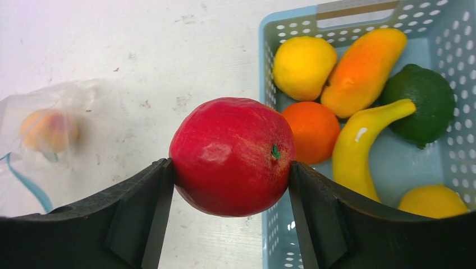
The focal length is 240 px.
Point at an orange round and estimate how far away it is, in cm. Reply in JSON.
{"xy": [312, 120], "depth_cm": 26.5}
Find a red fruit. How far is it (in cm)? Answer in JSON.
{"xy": [232, 173], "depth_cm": 12.3}
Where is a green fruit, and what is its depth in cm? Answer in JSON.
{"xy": [417, 83], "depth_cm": 25.0}
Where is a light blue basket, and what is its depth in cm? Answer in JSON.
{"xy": [436, 22], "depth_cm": 27.3}
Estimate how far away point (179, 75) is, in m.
0.401
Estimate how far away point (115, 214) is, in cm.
7.4
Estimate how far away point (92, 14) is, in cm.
47.3
